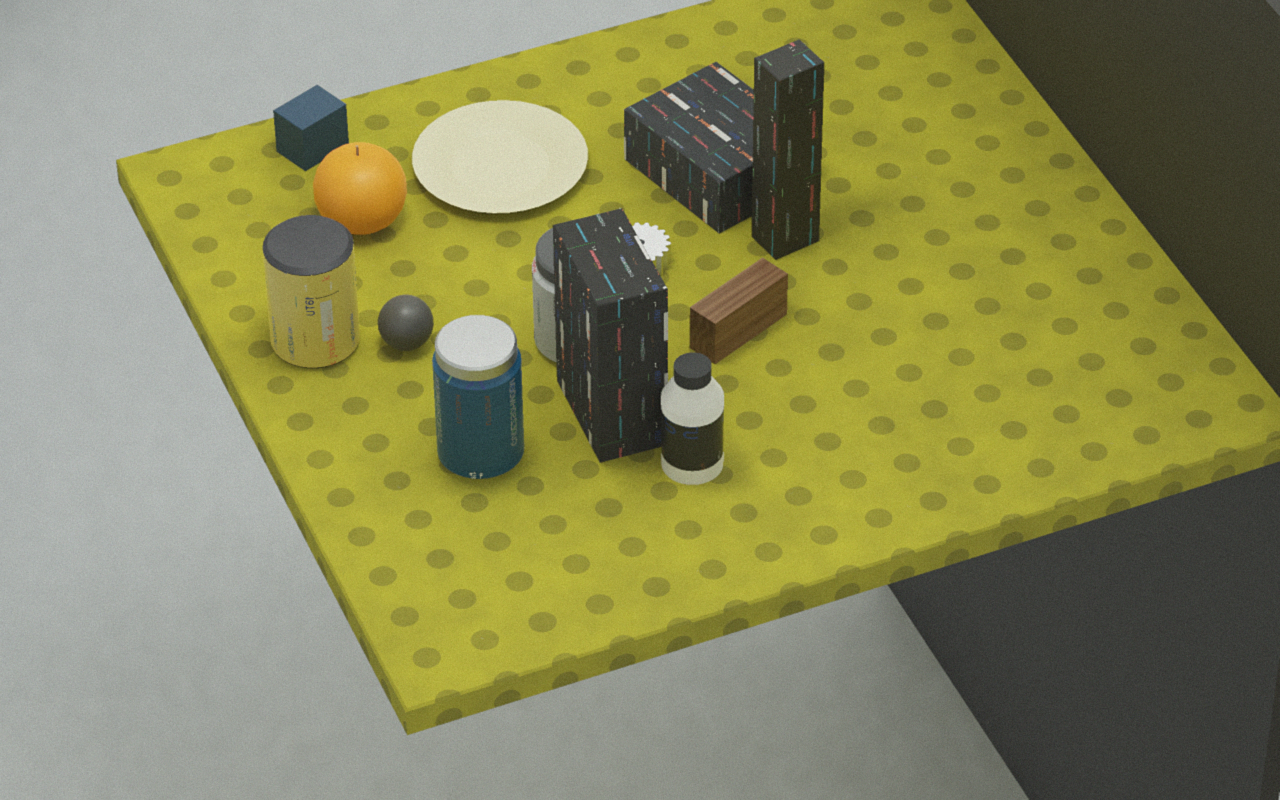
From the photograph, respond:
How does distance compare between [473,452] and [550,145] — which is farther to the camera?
[550,145]

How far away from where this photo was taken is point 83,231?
4.910 metres

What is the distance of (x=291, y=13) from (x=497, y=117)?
1556 mm

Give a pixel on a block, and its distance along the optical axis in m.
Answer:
[738, 310], 3.465 m

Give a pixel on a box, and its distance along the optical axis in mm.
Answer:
[610,333], 3304 mm

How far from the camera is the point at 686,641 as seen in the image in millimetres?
3279

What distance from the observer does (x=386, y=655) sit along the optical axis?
3.241 meters

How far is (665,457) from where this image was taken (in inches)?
132.79

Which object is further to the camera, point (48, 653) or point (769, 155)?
point (48, 653)

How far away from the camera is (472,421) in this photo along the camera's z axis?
333.2cm

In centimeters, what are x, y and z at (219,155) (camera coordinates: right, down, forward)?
(-36.7, -21.3, 368.1)

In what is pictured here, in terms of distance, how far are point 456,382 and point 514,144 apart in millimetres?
429

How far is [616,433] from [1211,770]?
74.2cm

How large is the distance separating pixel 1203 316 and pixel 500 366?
61.9cm

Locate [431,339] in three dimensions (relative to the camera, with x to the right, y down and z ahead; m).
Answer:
(-0.173, -0.050, 3.505)

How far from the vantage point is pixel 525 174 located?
11.987 feet

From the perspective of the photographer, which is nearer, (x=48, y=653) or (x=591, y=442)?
(x=591, y=442)

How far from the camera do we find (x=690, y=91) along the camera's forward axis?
11.975 feet

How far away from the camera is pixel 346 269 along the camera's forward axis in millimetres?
3424
